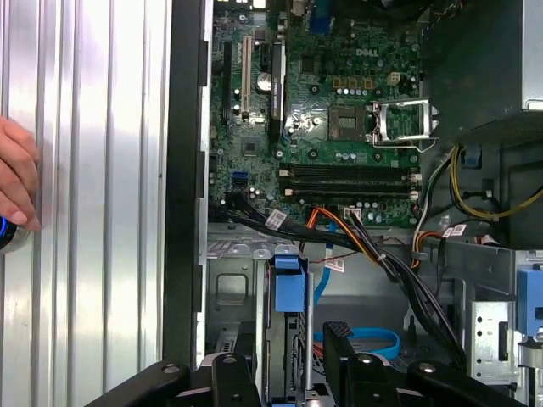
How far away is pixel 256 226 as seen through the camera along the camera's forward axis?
1.063 ft

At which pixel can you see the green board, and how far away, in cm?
(331, 118), 38.6 cm

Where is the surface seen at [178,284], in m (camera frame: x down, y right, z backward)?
(0.050, -0.059, -0.220)

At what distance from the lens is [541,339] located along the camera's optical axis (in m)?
0.244

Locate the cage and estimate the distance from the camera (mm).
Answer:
(234, 288), 391 mm

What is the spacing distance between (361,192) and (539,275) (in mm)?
179

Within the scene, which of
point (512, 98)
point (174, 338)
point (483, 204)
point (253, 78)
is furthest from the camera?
point (483, 204)

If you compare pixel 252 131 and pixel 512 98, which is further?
pixel 252 131

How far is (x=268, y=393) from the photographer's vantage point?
0.794ft

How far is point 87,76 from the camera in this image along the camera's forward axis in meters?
0.392

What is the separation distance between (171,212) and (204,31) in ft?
0.410

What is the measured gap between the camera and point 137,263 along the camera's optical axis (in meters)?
0.390

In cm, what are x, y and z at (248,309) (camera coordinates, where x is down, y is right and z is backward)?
(11.8, -2.5, -39.1)

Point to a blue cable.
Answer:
[393,342]

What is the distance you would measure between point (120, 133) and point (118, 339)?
9.46 inches

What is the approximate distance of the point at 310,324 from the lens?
0.249 m

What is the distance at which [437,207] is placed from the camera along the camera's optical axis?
1.315 ft

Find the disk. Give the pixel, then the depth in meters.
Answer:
(287, 292), 0.240 meters

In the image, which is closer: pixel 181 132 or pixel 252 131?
pixel 181 132

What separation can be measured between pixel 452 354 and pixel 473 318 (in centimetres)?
5.1

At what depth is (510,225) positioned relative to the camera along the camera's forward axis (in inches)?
15.16
